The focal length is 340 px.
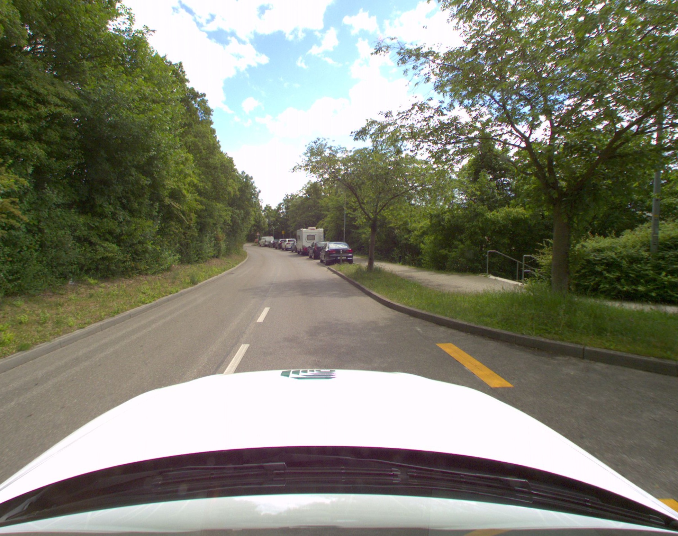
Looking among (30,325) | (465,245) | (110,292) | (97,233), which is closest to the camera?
(30,325)

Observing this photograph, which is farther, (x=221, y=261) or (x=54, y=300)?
(x=221, y=261)

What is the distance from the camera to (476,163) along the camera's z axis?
1658cm

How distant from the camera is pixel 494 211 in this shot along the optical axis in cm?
1422

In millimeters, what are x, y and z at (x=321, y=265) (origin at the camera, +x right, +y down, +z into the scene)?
(-1271, -218, 21988)

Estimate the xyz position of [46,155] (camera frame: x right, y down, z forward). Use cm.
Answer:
(-596, -224, 606)

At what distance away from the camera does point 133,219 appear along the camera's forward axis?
1028 centimetres

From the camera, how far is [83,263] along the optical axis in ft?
27.3

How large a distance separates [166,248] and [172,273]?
45.0 inches

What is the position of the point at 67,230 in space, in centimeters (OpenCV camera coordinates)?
(-723, -96, 814)

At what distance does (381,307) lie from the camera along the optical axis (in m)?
7.96

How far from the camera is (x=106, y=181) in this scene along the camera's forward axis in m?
8.93

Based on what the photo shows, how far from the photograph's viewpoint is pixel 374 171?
11013 millimetres

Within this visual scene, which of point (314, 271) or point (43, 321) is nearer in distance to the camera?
point (43, 321)

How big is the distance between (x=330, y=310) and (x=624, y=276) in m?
7.07

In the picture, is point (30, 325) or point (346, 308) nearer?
point (30, 325)

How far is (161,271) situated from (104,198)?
422cm

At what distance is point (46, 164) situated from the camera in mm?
6463

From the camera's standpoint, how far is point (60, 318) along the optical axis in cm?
572

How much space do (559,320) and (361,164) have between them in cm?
832

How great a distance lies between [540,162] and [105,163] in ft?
32.8

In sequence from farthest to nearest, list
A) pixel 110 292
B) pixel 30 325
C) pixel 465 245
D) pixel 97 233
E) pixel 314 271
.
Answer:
pixel 314 271, pixel 465 245, pixel 97 233, pixel 110 292, pixel 30 325

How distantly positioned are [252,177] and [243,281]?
1730cm
